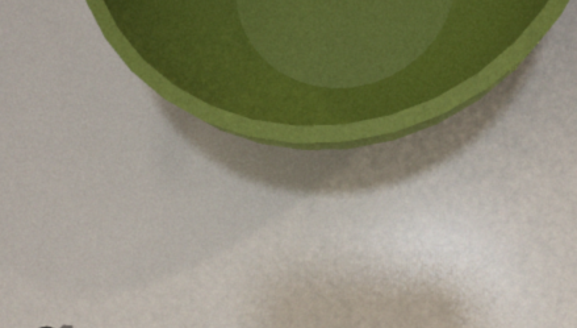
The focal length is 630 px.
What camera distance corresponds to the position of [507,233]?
13.3 cm

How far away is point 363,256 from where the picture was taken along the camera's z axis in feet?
0.453

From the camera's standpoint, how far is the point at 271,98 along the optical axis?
0.140 meters

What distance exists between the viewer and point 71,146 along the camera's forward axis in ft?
0.519

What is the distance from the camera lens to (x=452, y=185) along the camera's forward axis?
138 millimetres

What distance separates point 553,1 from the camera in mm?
104

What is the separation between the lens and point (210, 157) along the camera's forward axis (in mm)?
151

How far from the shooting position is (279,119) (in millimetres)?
131
